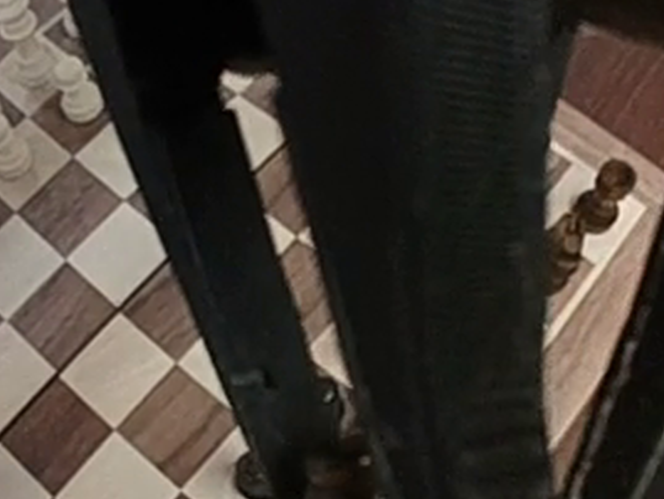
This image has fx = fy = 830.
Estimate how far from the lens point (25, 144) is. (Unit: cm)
~30.2 centimeters
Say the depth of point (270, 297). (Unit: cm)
~9.6 centimeters
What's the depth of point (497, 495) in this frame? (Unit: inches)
~2.3 inches
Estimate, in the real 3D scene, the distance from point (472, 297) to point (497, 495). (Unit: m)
~0.018 meters
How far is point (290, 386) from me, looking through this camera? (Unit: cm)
~9.7 centimeters
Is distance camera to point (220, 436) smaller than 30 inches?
yes
